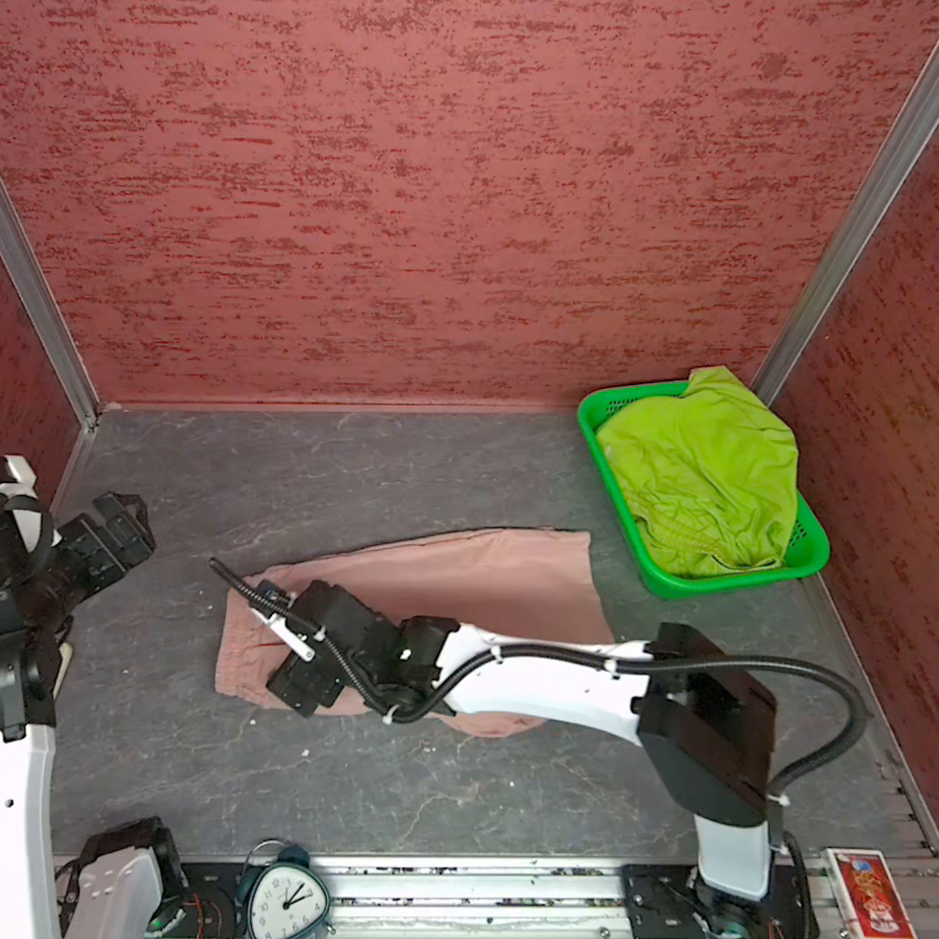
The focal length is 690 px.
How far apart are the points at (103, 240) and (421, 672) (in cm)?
79.8
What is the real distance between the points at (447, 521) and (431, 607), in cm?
14.5
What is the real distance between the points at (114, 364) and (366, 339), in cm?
44.0
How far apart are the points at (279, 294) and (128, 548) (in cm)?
58.1
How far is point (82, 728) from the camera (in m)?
0.875
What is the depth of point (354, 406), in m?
1.274
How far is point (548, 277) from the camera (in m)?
1.056
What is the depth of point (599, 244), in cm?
100.8
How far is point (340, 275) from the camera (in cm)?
104.8
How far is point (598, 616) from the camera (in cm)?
98.3
